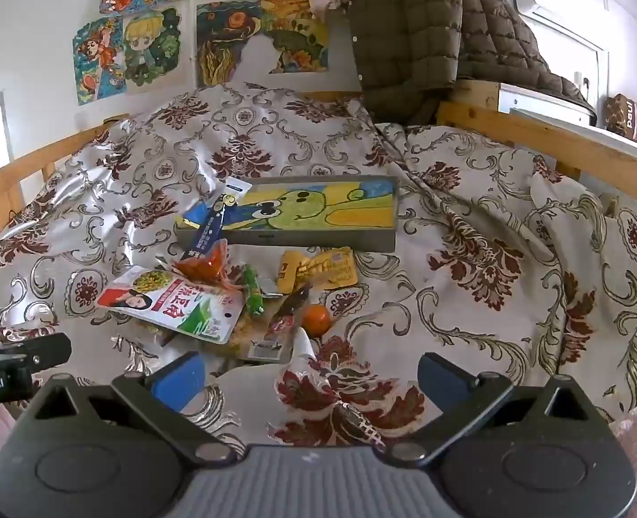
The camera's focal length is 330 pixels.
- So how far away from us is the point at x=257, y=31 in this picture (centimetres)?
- In this image, the depth of the point at x=257, y=31 is roughly 106.6cm.
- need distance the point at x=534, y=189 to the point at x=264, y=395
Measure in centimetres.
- The estimated distance from the point at x=264, y=395 to the point at x=534, y=189 is 42.5cm.
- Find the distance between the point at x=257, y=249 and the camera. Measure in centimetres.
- The point at x=257, y=249 appears at a camera distance of 46.3cm.
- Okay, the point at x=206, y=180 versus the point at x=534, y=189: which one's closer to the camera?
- In the comparison between the point at x=206, y=180 and the point at x=534, y=189, the closer to the camera is the point at x=534, y=189.
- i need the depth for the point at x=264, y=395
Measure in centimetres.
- The distance between the lens and the point at x=264, y=395 is 23.6cm.
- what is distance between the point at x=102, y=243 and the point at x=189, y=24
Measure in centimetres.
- A string stretched from the point at x=102, y=243 to the point at x=189, y=24 would measure 106.1cm.
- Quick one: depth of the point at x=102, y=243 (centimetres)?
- The point at x=102, y=243 appears at a camera distance of 45.0cm.
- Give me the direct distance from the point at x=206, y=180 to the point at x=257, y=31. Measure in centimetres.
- The distance from the point at x=206, y=180 to the point at x=257, y=31 is 79.8cm.
